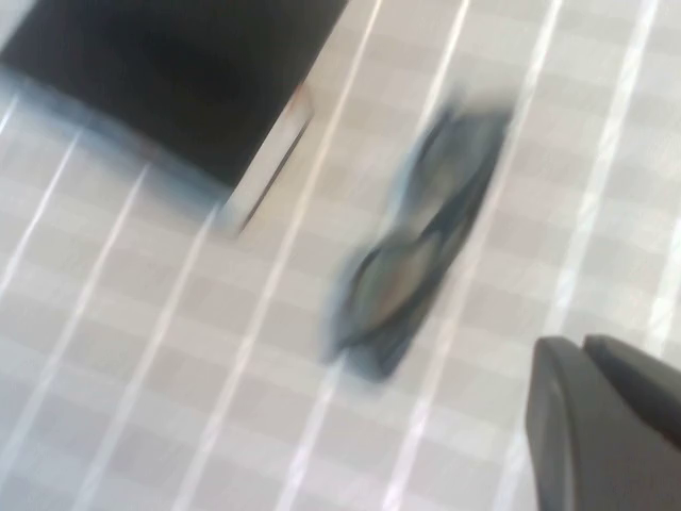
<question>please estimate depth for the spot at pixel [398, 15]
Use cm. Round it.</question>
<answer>39</answer>
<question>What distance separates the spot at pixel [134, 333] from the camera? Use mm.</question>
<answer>344</answer>
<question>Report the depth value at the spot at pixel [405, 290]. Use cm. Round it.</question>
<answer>34</answer>
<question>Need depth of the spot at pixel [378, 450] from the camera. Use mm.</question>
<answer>316</answer>
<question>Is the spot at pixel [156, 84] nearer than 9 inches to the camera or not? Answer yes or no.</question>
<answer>no</answer>
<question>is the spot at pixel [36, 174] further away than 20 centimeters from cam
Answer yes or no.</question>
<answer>yes</answer>
